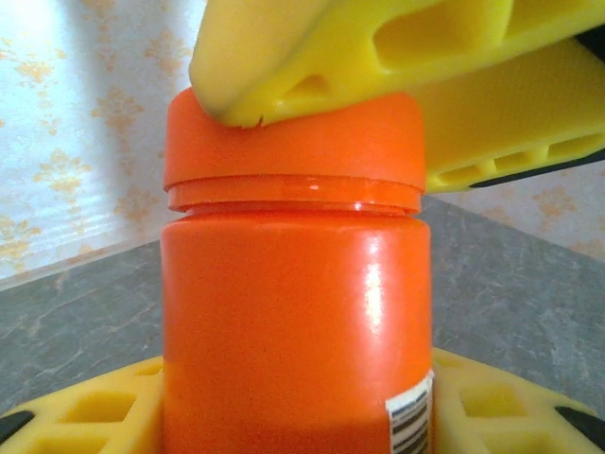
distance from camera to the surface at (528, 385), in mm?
Its depth is about 67 mm.
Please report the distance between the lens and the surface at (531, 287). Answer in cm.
43.6 cm, roughly.
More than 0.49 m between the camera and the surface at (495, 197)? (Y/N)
Y
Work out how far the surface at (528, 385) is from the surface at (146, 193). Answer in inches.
They're about 19.9 in apart.
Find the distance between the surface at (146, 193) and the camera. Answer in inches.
Estimated at 19.8 in.
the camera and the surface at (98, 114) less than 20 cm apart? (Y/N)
N
